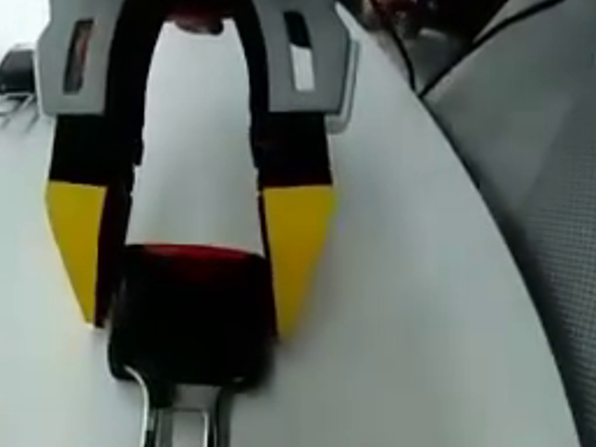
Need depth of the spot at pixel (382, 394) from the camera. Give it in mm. 159
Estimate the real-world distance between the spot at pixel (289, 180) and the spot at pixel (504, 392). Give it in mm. 113
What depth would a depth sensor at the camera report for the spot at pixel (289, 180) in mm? 148
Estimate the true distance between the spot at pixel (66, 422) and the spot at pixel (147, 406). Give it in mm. 26
